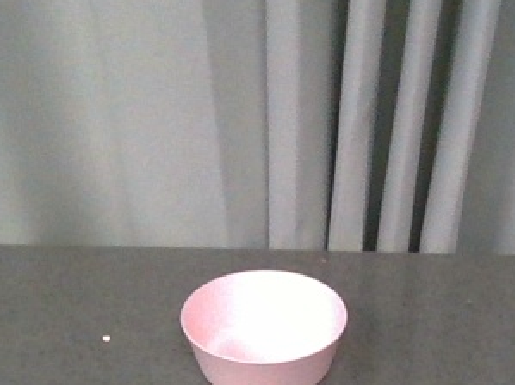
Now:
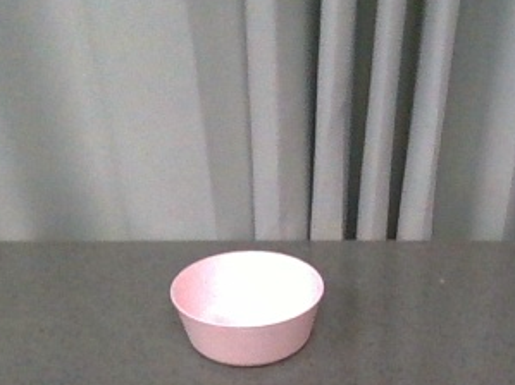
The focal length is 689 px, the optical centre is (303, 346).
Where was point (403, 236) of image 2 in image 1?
[427, 248]
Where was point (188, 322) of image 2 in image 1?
[200, 353]
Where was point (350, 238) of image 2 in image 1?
[370, 248]
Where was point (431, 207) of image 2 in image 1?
[458, 218]
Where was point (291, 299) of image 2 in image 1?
[311, 330]
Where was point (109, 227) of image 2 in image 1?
[113, 232]
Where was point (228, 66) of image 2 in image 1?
[245, 65]
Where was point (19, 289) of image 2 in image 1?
[17, 302]
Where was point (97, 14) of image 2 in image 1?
[103, 6]
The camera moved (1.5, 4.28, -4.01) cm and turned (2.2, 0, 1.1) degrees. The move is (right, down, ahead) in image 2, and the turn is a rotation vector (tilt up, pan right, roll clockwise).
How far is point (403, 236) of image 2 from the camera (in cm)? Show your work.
Match in image 1: (427, 248)
Lens distortion: small
With the camera's turn undone = (427, 248) rotated by (-2.2, 0, -1.1) degrees = (425, 273)
Shift in y = 273 − 236 = 37 px
Pixels from centre = 273 − 346 = -73 px
Depth = (focal length × move down − pixels from centre × move ahead) / shift = (689 × 4.28 − (-73) × (-4.01)) / 37 = (2948.92 − 292.73) / 37 = 2656.19 / 37 = 71.8 cm
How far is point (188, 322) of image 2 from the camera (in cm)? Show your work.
Match in image 1: (200, 353)
Lens distortion: small
With the camera's turn undone = (200, 353) rotated by (-2.2, 0, -1.1) degrees = (200, 381)
Shift in y = 381 − 322 = 59 px
Pixels from centre = 381 − 346 = 35 px
Depth = (focal length × move down − pixels from centre × move ahead) / shift = (689 × 4.28 − 35 × (-4.01)) / 59 = (2948.92 − (-140.35)) / 59 = 3089.27 / 59 = 52.4 cm
